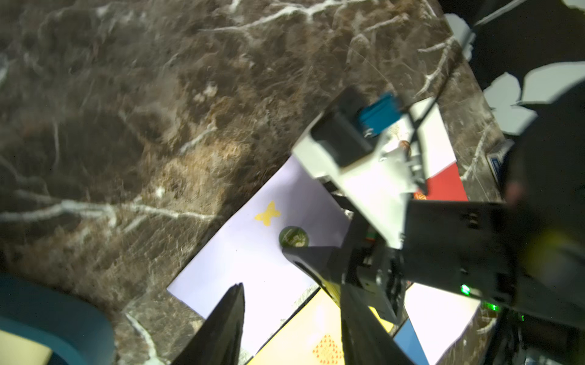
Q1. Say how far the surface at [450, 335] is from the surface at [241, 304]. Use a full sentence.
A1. A string stretched from the surface at [450, 335] to the surface at [241, 304] would measure 382mm.

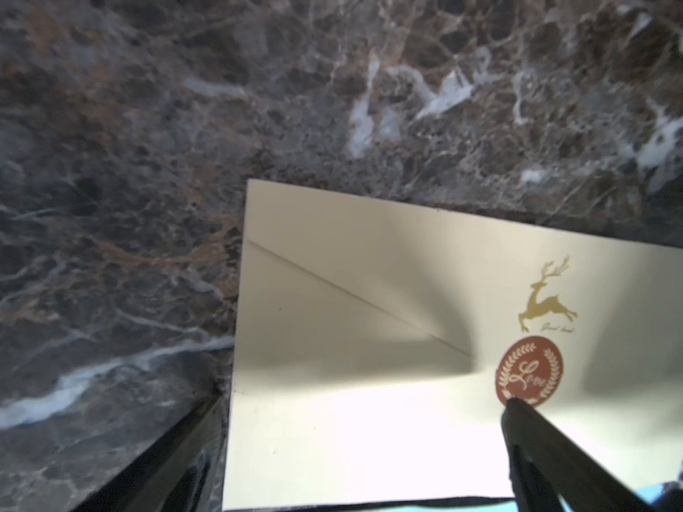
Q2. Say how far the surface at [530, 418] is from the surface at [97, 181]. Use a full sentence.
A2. A string stretched from the surface at [530, 418] to the surface at [97, 181] would measure 133mm.

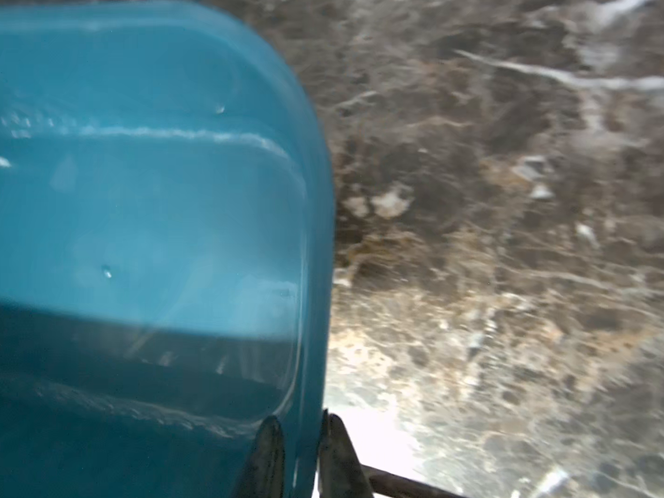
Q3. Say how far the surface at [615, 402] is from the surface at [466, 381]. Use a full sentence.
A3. A string stretched from the surface at [615, 402] to the surface at [466, 381] would measure 56mm.

